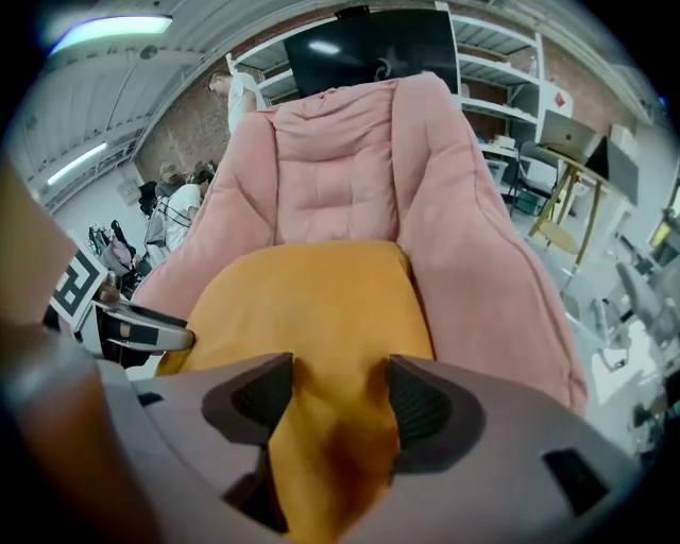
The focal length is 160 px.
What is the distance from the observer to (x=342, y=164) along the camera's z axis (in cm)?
38.5

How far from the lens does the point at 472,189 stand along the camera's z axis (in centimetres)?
16.1

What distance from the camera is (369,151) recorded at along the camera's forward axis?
35.1 centimetres

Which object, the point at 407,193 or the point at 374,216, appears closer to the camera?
the point at 407,193

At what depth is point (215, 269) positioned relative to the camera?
296 millimetres

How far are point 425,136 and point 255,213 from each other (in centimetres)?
44.4

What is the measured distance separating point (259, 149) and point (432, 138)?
1.492 feet

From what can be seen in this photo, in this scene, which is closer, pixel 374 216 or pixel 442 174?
pixel 442 174

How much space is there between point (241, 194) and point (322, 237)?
0.840 ft

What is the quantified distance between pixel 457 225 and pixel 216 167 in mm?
3629

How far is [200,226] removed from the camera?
0.306 meters

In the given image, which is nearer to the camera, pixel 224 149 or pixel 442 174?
pixel 442 174

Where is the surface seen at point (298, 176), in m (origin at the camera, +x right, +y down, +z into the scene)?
(-0.116, -0.280, 0.414)

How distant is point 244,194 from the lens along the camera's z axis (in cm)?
38.2

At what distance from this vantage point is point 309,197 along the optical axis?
420mm

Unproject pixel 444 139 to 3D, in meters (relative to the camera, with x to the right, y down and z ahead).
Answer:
(0.185, -0.235, 0.200)

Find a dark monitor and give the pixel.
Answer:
[372, 48]

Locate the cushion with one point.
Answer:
(309,309)

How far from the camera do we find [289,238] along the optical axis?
0.436m
